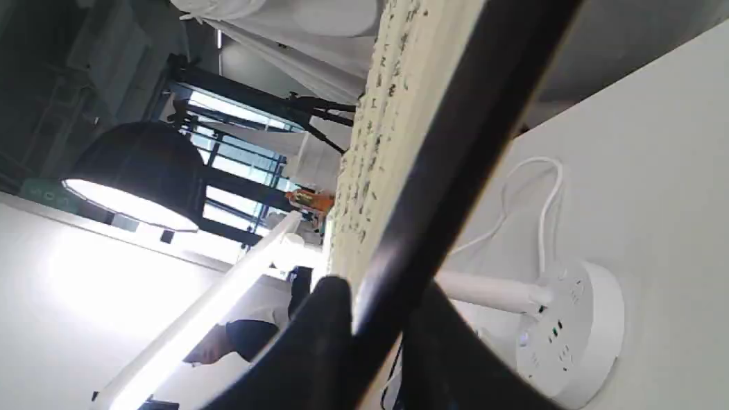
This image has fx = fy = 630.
Prompt: How much distance separates the camera from pixel (48, 94)?
Response: Roughly 481 cm

Prompt: Tell which is farther away: pixel (301, 354) or pixel (103, 114).
Response: Pixel (103, 114)

Prompt: depth from camera for pixel (554, 369)
Response: Roughly 61 cm

Prompt: Any idea how far pixel (232, 331) is from pixel (48, 94)?
Response: Roughly 318 cm

